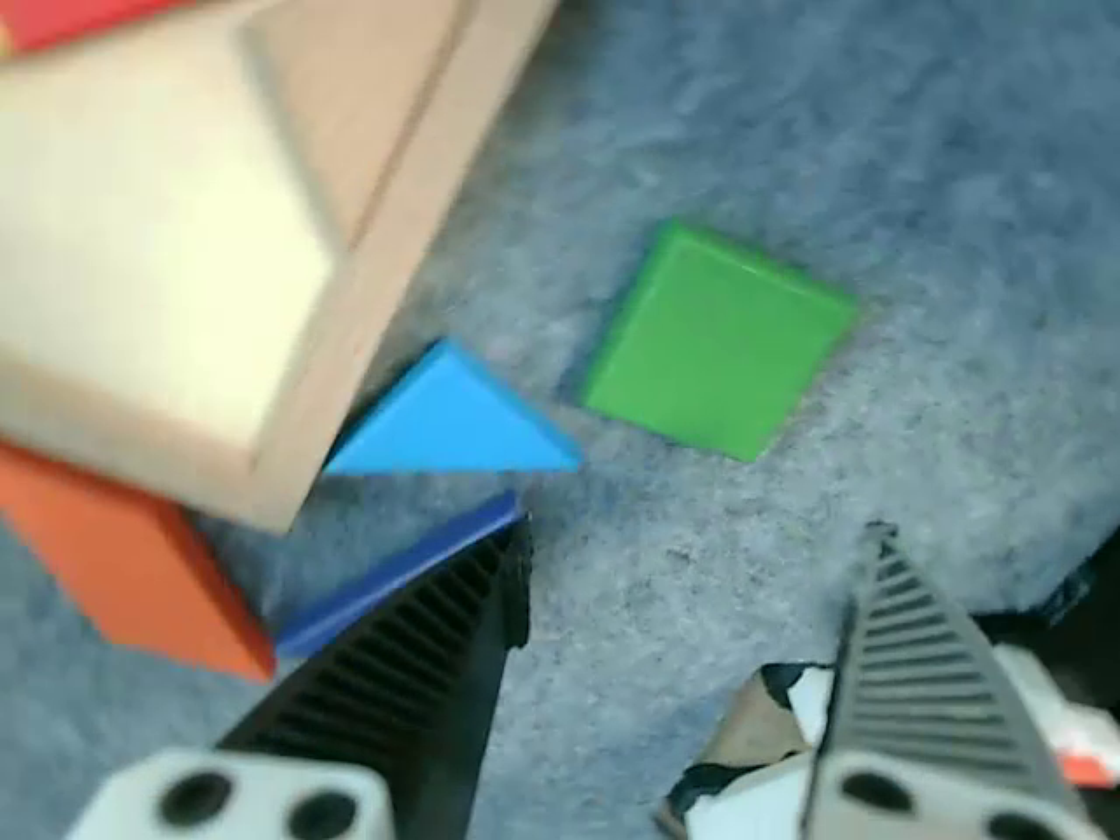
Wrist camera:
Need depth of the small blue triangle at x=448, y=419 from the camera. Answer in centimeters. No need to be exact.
14

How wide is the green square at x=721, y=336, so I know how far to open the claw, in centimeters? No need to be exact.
4

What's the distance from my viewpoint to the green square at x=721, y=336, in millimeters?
132

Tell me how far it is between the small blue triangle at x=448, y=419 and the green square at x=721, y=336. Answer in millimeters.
49

